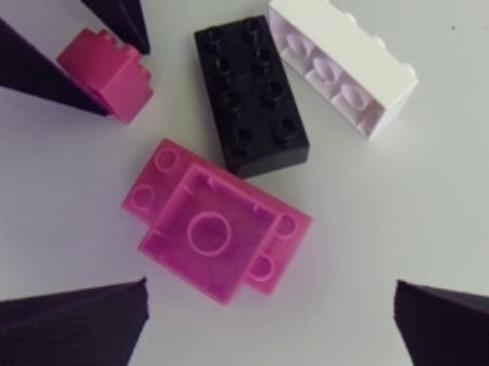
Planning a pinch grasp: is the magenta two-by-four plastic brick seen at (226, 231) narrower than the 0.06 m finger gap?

Yes

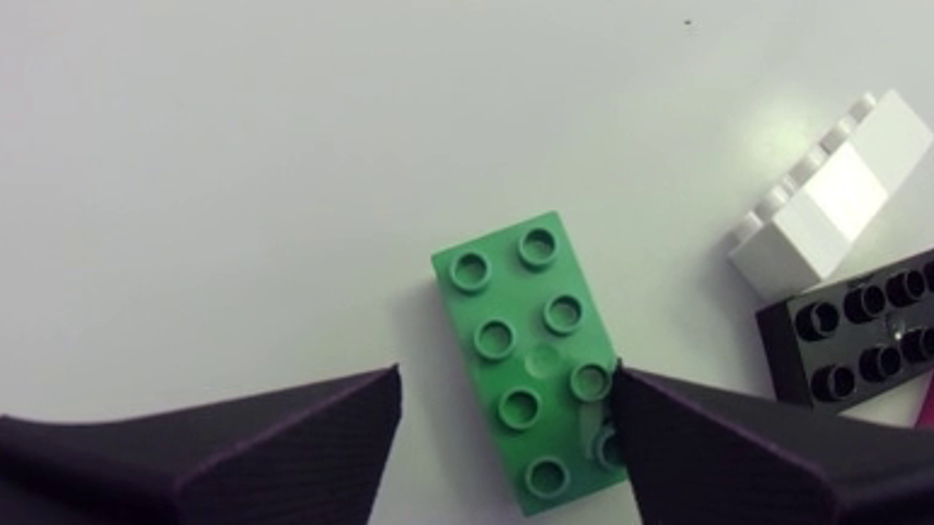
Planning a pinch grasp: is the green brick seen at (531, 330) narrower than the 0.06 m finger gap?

Yes

